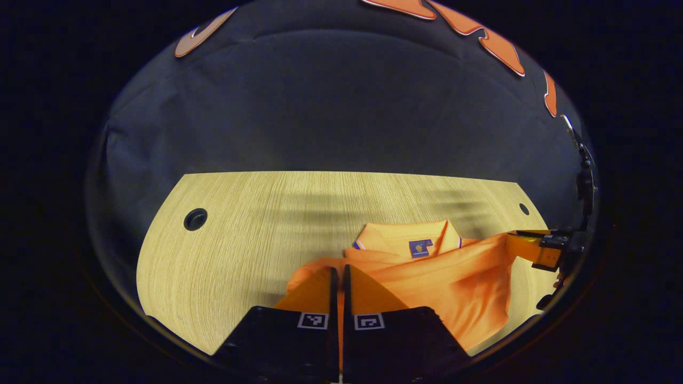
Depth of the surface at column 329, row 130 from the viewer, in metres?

0.285 metres

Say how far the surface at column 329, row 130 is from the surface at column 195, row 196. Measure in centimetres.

33.8 centimetres

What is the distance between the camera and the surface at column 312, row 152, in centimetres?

32.7 centimetres

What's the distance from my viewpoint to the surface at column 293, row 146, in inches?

12.3 inches

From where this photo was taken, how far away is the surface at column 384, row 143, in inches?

12.2 inches

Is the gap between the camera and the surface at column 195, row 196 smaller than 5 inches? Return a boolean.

false

